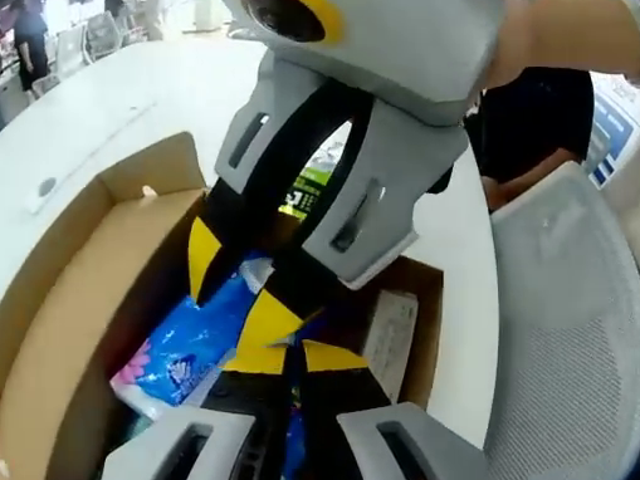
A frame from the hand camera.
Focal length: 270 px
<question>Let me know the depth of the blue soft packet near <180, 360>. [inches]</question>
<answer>4 inches</answer>
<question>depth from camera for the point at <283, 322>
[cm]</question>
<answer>10 centimetres</answer>
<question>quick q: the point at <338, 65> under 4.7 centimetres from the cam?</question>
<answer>nope</answer>
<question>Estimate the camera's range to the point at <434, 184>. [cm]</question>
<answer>8 centimetres</answer>
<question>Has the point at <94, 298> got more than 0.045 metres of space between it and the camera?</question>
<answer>yep</answer>
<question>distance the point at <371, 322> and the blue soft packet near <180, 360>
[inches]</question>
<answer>4 inches</answer>
